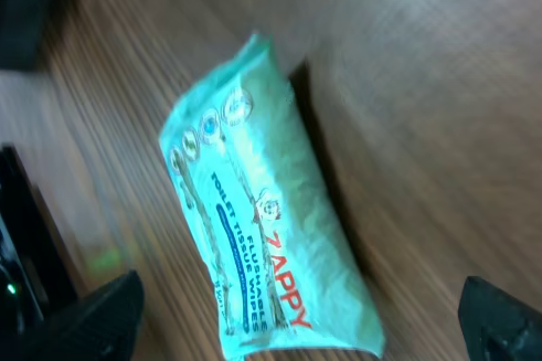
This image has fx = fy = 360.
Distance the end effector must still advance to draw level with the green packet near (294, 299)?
1.6 cm
